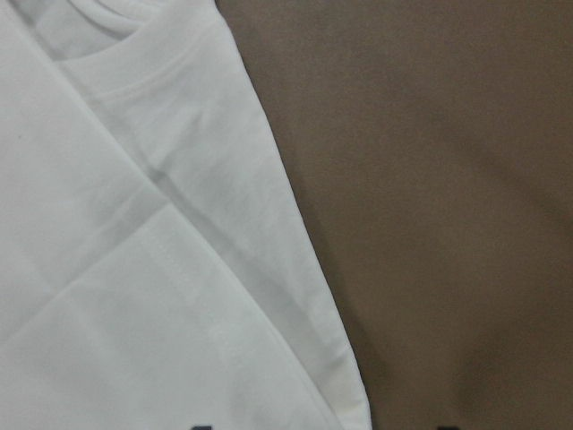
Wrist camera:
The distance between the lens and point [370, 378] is 15.9 cm.
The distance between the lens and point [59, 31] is 19.8 cm.
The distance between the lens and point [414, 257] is 15.9 cm.
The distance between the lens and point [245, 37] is 17.9 cm.
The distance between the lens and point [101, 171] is 18.9 cm.
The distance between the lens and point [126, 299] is 18.1 cm.
